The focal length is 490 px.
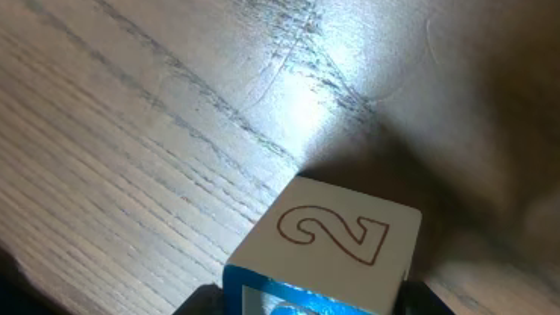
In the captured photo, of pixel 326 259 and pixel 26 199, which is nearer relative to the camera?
pixel 326 259

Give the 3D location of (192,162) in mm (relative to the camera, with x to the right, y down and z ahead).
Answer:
(-21, 1, 122)

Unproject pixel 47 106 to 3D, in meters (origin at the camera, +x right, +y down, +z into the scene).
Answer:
(-0.063, -0.014, 0.136)

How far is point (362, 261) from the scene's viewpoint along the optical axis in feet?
0.288

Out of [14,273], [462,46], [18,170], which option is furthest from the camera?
[14,273]

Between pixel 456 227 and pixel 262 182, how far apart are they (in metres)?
0.044

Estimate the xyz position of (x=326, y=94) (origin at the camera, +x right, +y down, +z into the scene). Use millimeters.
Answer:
(9, -12, 97)

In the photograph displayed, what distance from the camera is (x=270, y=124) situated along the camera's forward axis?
106 millimetres

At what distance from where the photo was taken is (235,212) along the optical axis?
12.4 cm

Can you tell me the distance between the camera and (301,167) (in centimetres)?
10.8

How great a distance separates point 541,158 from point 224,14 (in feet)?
0.215

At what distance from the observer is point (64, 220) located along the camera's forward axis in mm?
159

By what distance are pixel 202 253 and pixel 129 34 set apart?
0.061m

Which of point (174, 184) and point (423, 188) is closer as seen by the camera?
point (423, 188)

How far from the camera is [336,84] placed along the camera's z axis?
0.095 meters

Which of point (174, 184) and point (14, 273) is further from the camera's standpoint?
point (14, 273)

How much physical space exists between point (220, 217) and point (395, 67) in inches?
2.42

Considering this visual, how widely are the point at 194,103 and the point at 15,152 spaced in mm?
73

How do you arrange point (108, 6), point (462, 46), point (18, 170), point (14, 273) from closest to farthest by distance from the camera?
point (462, 46) < point (108, 6) < point (18, 170) < point (14, 273)

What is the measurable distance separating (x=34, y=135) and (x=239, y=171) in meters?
0.068

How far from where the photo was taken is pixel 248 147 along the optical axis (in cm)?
11.2

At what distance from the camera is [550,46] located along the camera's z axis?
75 mm

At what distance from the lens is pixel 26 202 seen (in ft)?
0.536
